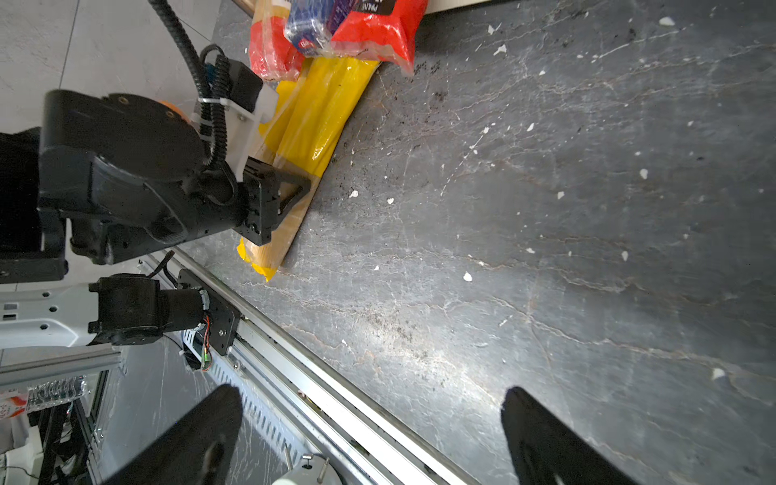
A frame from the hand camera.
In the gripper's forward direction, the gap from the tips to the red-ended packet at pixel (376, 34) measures 0.193 m.
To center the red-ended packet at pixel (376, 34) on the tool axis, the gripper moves 0.006 m to the right and 0.127 m up.
